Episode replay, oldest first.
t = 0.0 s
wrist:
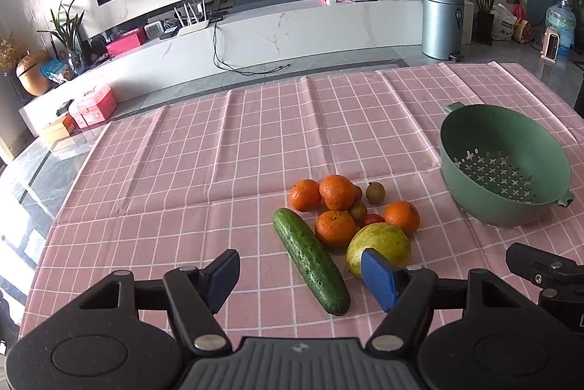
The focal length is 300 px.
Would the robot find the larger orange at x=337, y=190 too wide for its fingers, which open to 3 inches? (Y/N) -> N
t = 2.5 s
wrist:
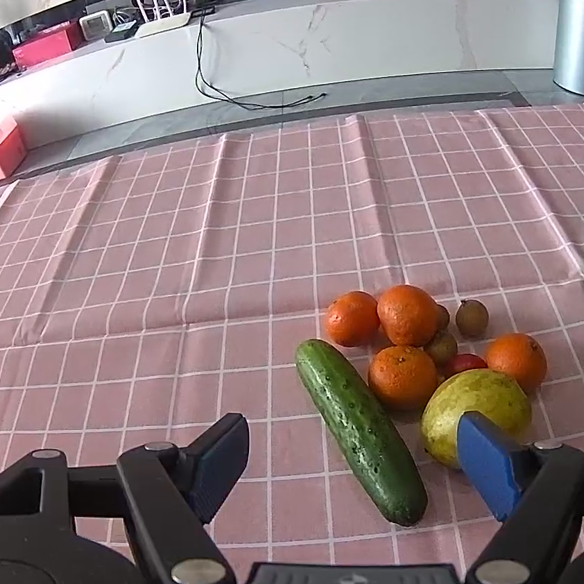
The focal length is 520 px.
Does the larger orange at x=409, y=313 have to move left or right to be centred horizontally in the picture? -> Left
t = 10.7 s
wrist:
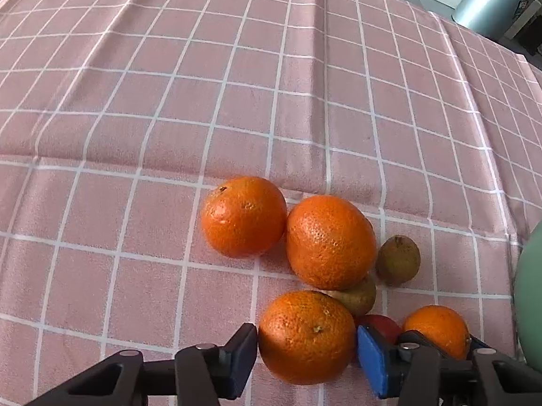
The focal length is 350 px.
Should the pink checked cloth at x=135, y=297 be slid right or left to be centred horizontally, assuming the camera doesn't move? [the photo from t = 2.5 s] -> Right
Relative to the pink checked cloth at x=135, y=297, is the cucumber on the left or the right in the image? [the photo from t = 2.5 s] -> Right
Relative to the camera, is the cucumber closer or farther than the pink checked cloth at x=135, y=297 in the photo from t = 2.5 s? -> Closer
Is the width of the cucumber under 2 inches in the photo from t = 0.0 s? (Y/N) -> Y
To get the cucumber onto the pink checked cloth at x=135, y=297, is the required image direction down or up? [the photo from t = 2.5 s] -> Up
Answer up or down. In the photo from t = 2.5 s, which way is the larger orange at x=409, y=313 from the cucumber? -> Up
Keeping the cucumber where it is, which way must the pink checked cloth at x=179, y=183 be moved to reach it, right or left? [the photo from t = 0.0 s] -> Right
